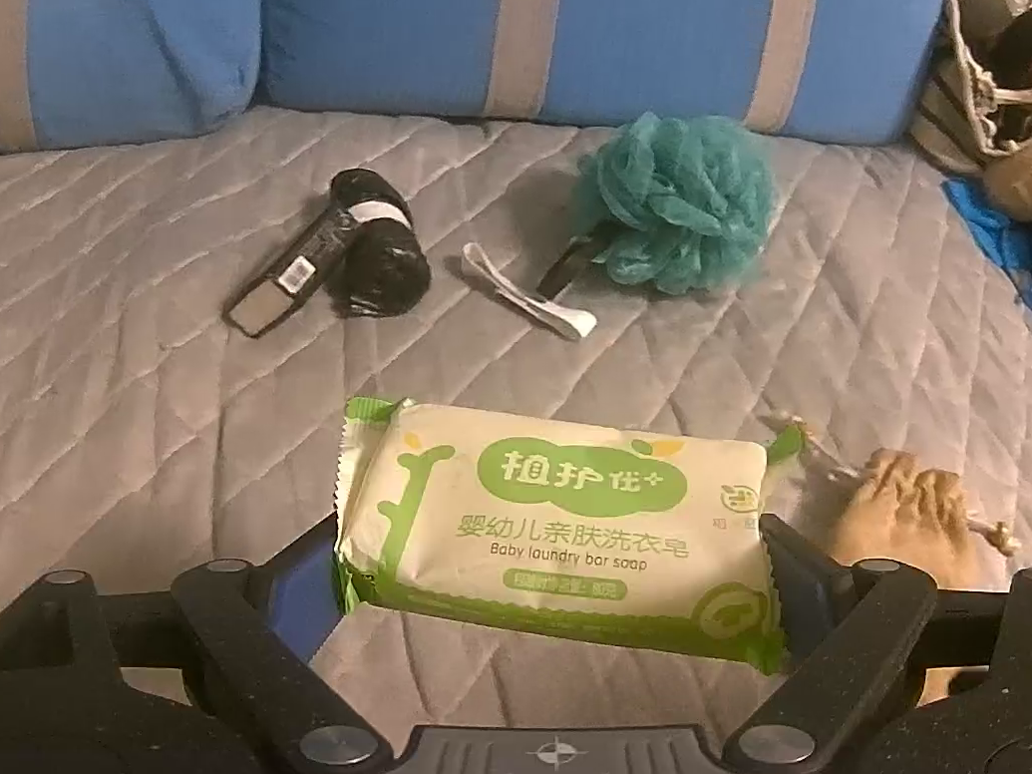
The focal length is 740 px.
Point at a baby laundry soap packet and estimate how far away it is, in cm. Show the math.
Position in the image: (563, 540)
Opposite edges: (337, 505), (769, 560)
Size in pixels = √((769 - 337)² + (560 - 505)²) = 435 px
Actual size ≈ 8.0 cm
Distance from the camera = focal length × actual size / size in pixels = 740 × 8.0 / 435 = 13.6 cm
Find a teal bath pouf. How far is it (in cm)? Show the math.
Position in the image: (676, 203)
Opposite edges: (588, 214), (776, 191)
Size in pixels = √((776 - 588)² + (214 - 191)²) = 189 px
Actual size ≈ 11.6 cm
Distance from the camera = focal length × actual size / size in pixels = 740 × 11.6 / 189 = 45.4 cm
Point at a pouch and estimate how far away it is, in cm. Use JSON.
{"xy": [898, 512], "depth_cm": 33.5}
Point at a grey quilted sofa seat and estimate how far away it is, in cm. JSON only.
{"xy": [15, 367], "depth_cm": 32.2}
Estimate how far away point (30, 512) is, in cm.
27.1
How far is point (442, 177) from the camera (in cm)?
51.0
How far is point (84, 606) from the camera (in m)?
0.078
